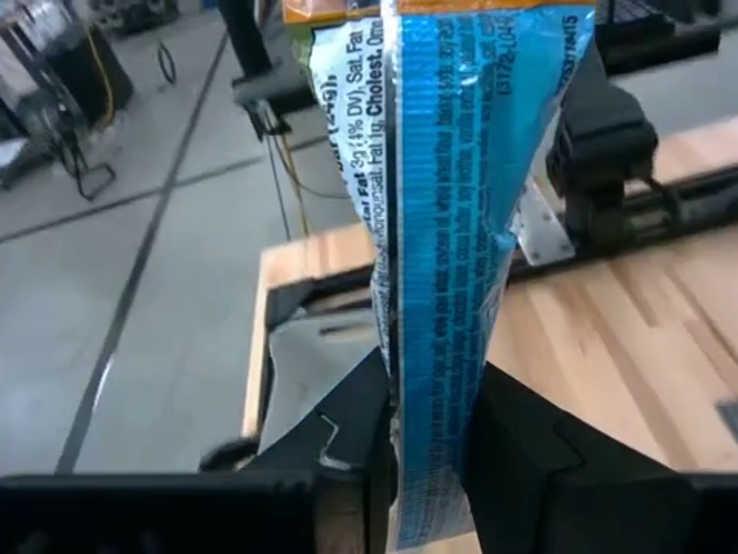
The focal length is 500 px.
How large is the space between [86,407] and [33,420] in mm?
224

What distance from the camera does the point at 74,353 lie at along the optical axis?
202.6cm

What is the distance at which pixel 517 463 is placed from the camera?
0.07 metres

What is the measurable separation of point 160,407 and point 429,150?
1.83m

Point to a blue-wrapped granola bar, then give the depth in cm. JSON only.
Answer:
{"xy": [438, 263], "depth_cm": 7.0}

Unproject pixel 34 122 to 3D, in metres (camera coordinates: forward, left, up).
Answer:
(3.541, 2.367, 1.093)

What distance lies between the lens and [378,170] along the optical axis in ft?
0.22

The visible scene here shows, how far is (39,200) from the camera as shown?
3.17 m

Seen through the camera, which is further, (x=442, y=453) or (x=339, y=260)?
(x=339, y=260)

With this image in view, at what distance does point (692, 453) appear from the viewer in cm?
36.8

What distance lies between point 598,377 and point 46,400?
2.06 metres

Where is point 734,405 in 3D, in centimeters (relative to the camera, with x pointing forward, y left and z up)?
(38.3, -28.8, -10.1)

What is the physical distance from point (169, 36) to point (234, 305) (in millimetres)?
4209

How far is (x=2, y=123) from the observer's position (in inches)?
142.52

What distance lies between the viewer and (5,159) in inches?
136.25

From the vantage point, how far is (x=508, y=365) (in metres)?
0.47

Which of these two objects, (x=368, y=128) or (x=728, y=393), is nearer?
(x=368, y=128)
